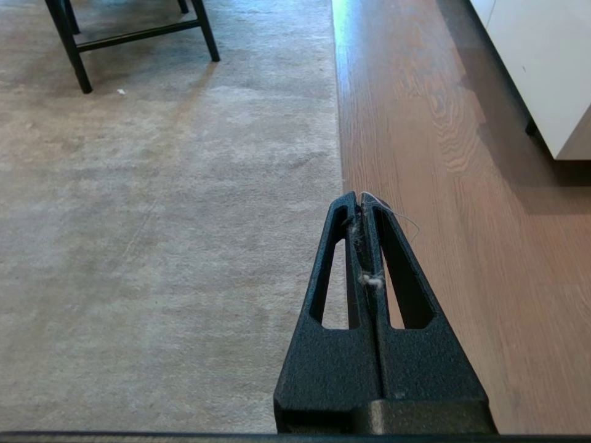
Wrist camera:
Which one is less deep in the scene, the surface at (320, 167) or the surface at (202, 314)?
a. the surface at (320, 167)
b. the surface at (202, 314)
b.
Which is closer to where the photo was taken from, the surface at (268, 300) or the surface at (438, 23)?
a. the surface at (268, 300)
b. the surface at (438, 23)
a.
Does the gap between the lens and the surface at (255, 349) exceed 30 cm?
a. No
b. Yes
b.
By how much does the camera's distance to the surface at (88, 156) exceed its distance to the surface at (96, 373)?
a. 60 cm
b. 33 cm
b.
